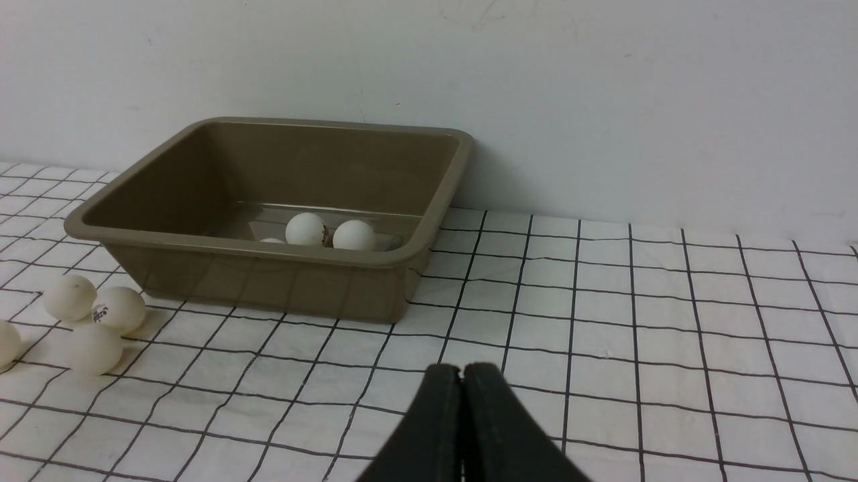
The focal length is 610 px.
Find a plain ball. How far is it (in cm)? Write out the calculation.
Position in the image: (70, 293)
Edge pixels: (46, 288), (91, 306)
Apparent size = √((91 - 46)² + (306 - 288)²) = 48 px
Real size ≈ 3.9 cm
Distance = focal length × real size / apparent size = 610 × 3.9 / 48 = 49.6 cm
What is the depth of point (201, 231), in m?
0.626
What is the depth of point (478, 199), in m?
0.642
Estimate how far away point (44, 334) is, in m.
0.524
